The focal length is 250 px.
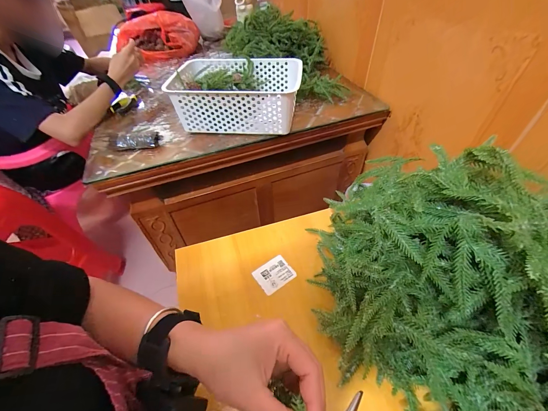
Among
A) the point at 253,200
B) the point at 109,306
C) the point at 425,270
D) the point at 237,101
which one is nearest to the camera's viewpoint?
the point at 425,270

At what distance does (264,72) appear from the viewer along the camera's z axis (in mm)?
711

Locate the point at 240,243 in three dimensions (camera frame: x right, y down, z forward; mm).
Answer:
(-59, 67, 451)

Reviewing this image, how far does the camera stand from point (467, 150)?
0.264 meters

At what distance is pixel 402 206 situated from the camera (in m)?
0.293

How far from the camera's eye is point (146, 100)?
0.828 metres

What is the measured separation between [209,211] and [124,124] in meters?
0.342

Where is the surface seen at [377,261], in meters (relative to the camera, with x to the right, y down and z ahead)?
(0.117, 0.064, 0.289)

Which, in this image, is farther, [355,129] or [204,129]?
[355,129]

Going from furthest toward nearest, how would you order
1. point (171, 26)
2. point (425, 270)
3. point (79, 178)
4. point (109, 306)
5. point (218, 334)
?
point (171, 26) > point (79, 178) > point (109, 306) > point (425, 270) > point (218, 334)

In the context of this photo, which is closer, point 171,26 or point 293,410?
point 293,410

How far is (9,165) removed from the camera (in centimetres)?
71.3

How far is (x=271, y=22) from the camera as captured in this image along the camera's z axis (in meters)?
0.927

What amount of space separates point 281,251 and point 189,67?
606 mm

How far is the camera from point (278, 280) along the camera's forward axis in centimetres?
40.9

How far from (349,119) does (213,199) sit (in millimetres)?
445

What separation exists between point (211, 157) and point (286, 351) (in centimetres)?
50.2

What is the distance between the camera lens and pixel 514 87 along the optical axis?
1.419ft

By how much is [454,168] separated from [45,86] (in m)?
1.100

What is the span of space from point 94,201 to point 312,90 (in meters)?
1.211

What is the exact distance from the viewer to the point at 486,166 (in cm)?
26.7

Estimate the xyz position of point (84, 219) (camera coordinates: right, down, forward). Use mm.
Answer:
(-980, 70, 1314)

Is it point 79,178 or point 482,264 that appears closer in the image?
point 482,264
